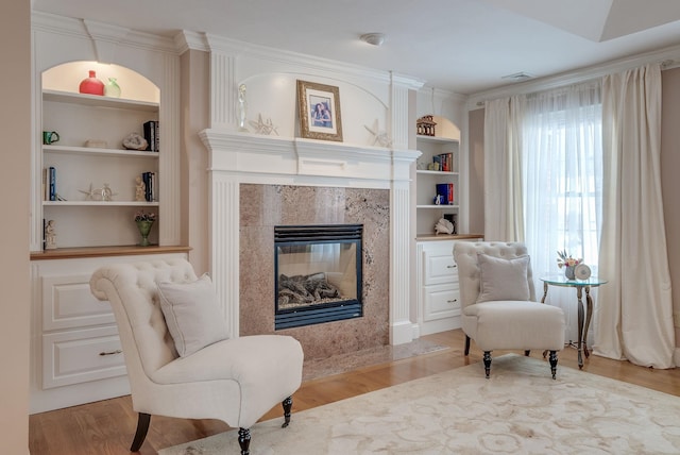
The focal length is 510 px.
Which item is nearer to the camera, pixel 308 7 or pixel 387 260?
pixel 308 7

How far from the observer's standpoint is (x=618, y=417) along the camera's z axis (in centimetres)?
293

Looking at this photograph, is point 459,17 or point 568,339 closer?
point 459,17

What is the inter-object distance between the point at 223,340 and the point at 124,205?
4.97 ft

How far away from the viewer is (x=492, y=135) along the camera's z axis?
530 centimetres

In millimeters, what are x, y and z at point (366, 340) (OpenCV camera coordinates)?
(233, 1012, 4520)

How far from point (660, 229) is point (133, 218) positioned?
4.08 meters

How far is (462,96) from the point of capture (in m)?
5.59

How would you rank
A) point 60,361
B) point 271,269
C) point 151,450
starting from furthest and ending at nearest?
point 271,269 → point 60,361 → point 151,450

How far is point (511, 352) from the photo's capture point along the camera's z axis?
4.32 m

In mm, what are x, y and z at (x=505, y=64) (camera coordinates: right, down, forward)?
(1433, -1415, 4383)

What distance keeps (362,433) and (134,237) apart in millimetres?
2241

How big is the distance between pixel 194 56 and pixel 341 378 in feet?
8.43

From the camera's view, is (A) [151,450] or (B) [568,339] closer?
(A) [151,450]

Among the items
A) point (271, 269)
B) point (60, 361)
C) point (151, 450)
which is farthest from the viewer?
point (271, 269)

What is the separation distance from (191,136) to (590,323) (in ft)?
12.3

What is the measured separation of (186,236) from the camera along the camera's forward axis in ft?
12.1

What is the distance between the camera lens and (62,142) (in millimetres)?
3525

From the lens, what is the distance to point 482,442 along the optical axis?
261 centimetres

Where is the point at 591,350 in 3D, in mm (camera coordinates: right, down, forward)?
(2199, 1074, 4422)

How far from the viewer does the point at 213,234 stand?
12.0 feet

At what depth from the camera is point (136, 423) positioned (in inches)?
115

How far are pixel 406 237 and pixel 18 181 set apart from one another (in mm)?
3328
